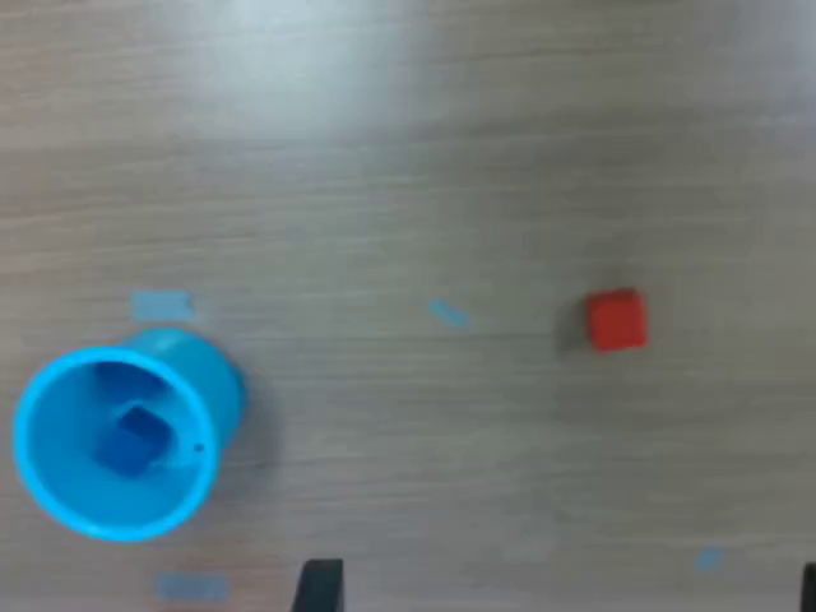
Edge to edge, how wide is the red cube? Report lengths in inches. 1.1 inches
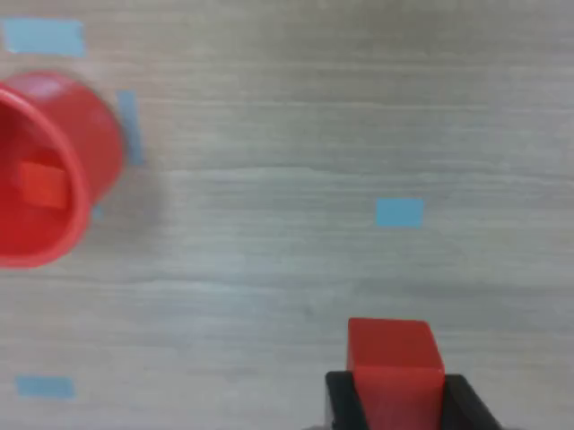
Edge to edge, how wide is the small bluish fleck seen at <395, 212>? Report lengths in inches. 0.7 inches
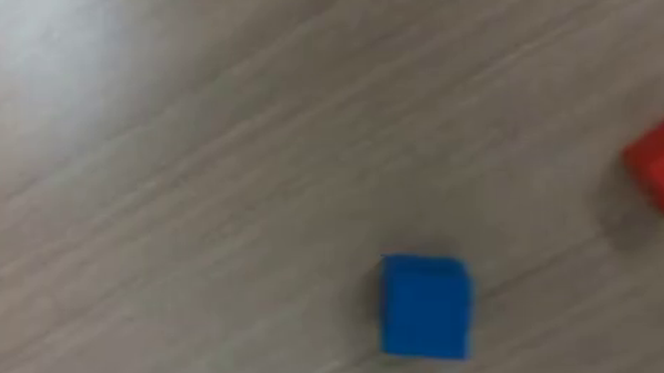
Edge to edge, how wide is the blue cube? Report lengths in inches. 1.0 inches
